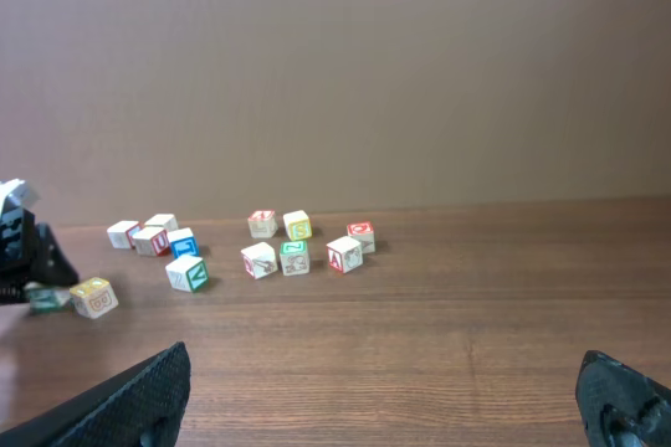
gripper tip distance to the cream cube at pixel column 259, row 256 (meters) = 0.399
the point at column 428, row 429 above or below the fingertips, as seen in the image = below
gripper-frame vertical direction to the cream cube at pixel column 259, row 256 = down
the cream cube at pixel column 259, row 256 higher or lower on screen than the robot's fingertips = higher
